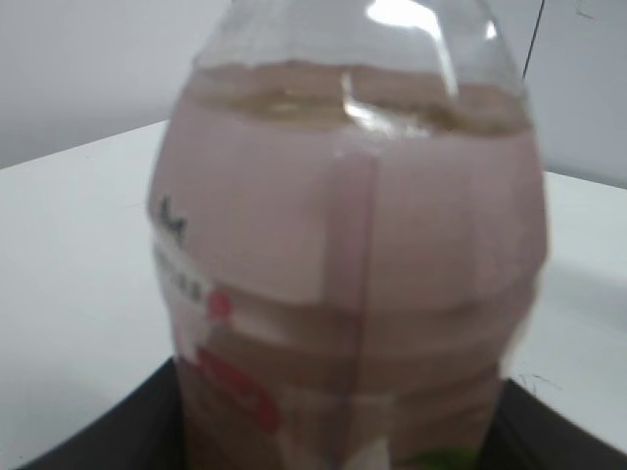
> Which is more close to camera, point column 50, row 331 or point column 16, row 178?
Point column 50, row 331
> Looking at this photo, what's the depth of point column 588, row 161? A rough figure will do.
47 centimeters
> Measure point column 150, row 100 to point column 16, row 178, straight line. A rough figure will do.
22 centimeters
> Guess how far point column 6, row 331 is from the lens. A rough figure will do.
26 centimeters
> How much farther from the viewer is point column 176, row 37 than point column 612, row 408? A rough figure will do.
35 centimeters
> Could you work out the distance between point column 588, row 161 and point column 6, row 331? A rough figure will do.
49 centimeters
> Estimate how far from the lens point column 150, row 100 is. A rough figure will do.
59 centimeters
